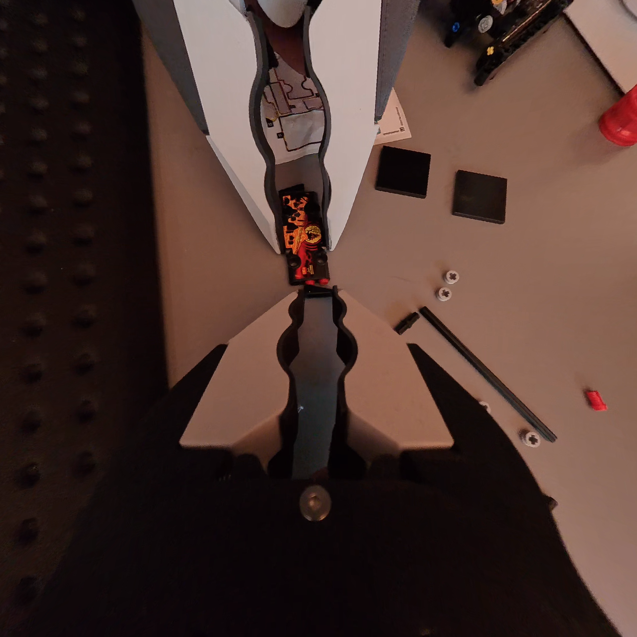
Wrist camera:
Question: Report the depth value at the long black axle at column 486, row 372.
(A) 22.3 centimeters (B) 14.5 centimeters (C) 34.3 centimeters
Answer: (B)

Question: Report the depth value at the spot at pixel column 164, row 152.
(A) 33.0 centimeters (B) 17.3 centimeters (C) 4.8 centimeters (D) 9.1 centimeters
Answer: (B)

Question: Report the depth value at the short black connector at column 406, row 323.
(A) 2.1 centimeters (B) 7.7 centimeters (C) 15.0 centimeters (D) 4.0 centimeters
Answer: (C)

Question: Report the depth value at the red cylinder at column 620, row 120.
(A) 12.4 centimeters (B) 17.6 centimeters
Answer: (B)

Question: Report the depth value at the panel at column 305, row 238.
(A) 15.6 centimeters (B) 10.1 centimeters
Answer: (A)

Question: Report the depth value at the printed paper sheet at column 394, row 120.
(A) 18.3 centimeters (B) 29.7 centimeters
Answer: (A)

